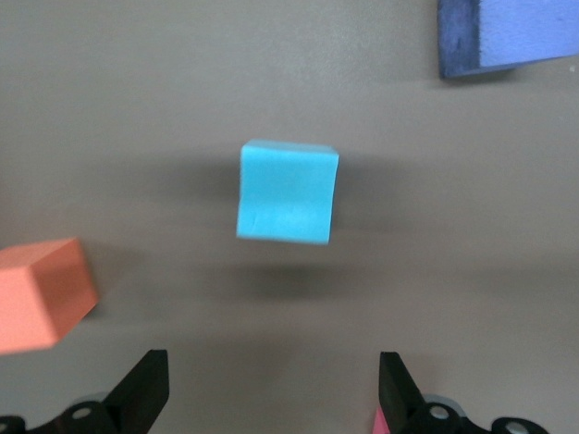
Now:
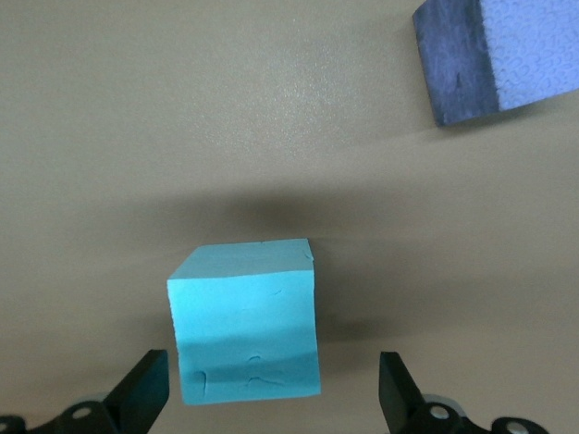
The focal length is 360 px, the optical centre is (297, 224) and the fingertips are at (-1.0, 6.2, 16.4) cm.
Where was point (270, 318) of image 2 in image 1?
[304, 184]
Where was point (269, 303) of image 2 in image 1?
[305, 174]
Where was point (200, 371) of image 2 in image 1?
[253, 212]
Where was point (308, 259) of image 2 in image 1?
[334, 151]
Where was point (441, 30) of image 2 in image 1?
[454, 4]
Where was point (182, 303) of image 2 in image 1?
[249, 163]
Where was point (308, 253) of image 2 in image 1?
[333, 150]
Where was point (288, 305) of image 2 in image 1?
[317, 177]
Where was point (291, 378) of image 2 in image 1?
[311, 227]
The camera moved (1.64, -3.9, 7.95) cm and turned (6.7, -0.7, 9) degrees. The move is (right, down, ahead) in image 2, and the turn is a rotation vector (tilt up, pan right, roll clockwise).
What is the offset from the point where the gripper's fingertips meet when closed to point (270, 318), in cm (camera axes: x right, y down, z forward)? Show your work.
In image 1: (304, 184)
Lens distortion: small
With the camera's turn undone = (304, 184) rotated by (-6.7, 0.7, -9) degrees = (305, 225)
Disparity in y = 225 - 318 = -93 px
Pixels from centre = 225 - 224 = 1 px
Depth = (focal length * move down - pixels from centre * move ahead) / disparity = (360 * (-3.9) - 1 * 7.95) / (-93) = (-1404 - 7.95) / (-93) = -1411.95 / (-93) = 15.2 cm
Right of the camera = (x - centre x) * depth / focal length = (270 - 297) * 15.2 / 360 = -1.1 cm
Down from the camera = (y - centre y) * depth / focal length = (318 - 224) * 15.2 / 360 = 4.0 cm
Offset = (right, down, depth) - fingertips = (-1.1, 4.0, 15.2) - (-1.0, 6.2, 16.4) = (-0.1, -2.2, -1.2) cm
Would the fingertips close on that exact spot? no
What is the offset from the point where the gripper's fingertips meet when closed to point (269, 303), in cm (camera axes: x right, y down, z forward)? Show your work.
In image 1: (305, 174)
Lens distortion: small
With the camera's turn undone = (305, 174) rotated by (-6.7, 0.7, -9) degrees = (305, 215)
Disparity in y = 215 - 303 = -88 px
Pixels from centre = 215 - 224 = -9 px
Depth = (focal length * move down - pixels from centre * move ahead) / disparity = (360 * (-3.9) - (-9) * 7.95) / (-88) = (-1404 - (-71.55)) / (-88) = -1332.45 / (-88) = 15.1 cm
Right of the camera = (x - centre x) * depth / focal length = (269 - 297) * 15.1 / 360 = -1.2 cm
Down from the camera = (y - centre y) * depth / focal length = (303 - 224) * 15.1 / 360 = 3.3 cm
Offset = (right, down, depth) - fingertips = (-1.2, 3.3, 15.1) - (-1.0, 6.2, 16.4) = (-0.2, -2.9, -1.3) cm
Would the fingertips close on that exact spot? no
